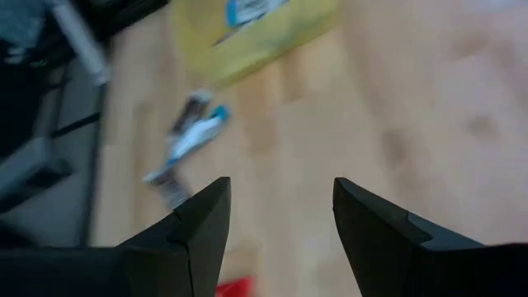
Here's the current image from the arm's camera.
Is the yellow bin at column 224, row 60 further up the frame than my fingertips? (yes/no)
Yes
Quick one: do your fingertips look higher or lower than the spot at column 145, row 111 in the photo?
Lower
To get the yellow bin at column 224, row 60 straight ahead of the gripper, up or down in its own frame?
Up
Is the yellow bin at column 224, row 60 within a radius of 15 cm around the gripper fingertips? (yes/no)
No
